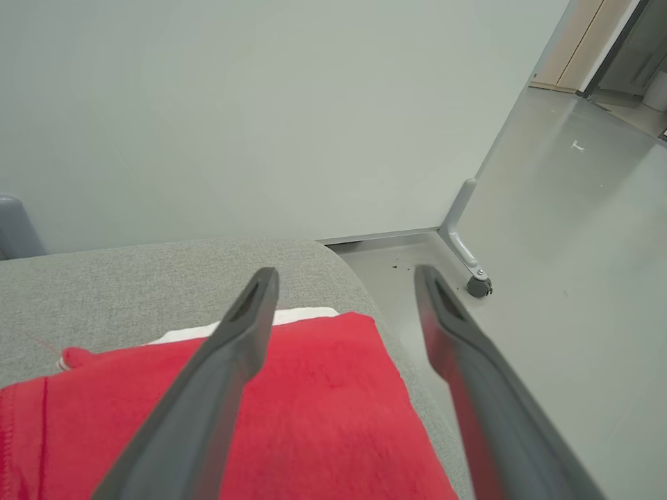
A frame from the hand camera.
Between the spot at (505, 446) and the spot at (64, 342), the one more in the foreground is the spot at (505, 446).
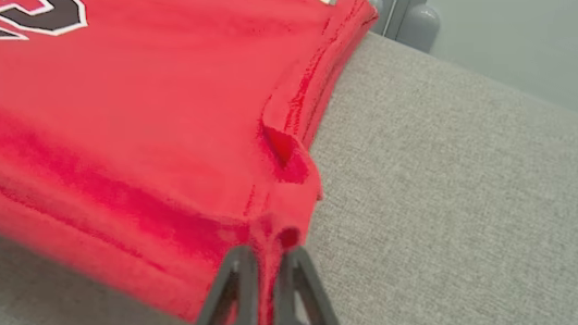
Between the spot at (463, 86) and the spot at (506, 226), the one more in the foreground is the spot at (506, 226).
